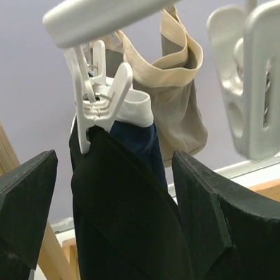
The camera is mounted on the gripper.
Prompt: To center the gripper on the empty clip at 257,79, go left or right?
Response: right

